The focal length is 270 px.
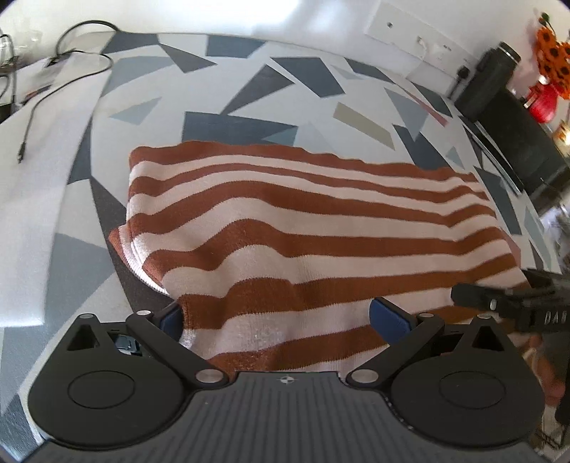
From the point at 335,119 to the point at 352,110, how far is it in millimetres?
50

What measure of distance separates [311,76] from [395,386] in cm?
39.8

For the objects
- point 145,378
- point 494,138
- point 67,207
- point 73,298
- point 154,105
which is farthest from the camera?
point 494,138

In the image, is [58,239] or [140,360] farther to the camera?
[58,239]

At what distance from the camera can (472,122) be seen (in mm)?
502

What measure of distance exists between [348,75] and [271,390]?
0.471 m

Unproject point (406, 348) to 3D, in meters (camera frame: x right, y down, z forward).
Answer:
(0.037, 0.035, 0.071)

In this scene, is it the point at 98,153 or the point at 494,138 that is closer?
the point at 98,153

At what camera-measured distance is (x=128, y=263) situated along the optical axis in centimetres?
14.1

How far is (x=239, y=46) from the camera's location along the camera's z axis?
34.7cm

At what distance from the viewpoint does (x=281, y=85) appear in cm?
30.4

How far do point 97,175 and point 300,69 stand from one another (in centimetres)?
32.0

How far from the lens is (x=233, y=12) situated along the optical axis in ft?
1.091

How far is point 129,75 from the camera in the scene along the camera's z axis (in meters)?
0.250

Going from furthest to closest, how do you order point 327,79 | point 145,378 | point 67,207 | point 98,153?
point 327,79 → point 98,153 → point 67,207 → point 145,378

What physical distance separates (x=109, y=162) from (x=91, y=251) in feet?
0.273

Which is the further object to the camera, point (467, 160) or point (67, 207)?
point (467, 160)

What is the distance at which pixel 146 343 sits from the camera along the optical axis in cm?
7.2

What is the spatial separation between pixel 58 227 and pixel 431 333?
0.233 meters

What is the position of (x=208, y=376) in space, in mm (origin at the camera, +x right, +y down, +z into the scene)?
(-20, 36, 60)

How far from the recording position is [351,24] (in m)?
0.376

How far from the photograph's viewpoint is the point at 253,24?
36.2cm

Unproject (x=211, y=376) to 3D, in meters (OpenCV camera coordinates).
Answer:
(-0.019, 0.036, 0.060)
